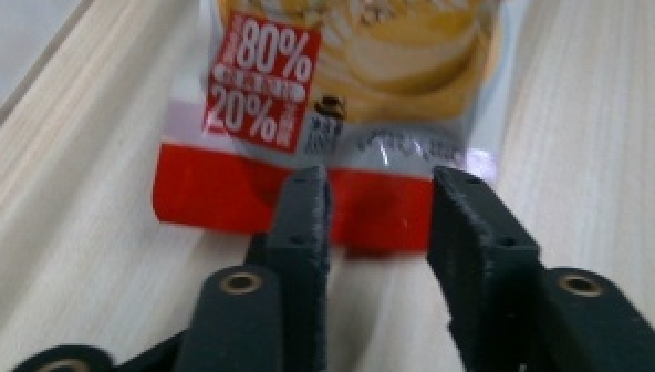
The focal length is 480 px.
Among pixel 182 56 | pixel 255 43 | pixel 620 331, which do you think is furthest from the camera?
pixel 182 56

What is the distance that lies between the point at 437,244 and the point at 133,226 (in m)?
0.08

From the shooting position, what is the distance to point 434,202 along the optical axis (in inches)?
3.95

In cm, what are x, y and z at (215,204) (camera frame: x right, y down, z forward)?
(-2.9, 0.5, 12.7)

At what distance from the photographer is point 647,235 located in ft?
0.49

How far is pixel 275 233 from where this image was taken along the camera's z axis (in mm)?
77

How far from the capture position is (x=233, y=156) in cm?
12.7

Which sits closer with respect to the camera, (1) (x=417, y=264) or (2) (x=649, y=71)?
(1) (x=417, y=264)

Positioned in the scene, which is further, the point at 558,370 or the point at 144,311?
the point at 144,311

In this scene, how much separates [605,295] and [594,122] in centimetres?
11.7

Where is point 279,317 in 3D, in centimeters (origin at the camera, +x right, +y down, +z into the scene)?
(-0.6, 1.7, 6.4)

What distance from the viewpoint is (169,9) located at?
0.16 meters

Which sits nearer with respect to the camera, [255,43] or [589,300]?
[589,300]

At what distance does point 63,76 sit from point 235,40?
0.205 feet

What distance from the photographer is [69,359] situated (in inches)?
2.33

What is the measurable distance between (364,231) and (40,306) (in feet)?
0.28

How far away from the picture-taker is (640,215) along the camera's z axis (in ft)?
0.49

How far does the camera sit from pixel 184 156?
0.13 metres

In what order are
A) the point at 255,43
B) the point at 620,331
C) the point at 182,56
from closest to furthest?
1. the point at 620,331
2. the point at 255,43
3. the point at 182,56

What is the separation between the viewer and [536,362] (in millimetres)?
70

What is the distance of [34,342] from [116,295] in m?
0.02

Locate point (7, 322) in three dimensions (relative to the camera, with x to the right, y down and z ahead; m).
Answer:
(-0.078, 0.033, 0.120)

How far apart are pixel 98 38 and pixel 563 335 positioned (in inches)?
6.11
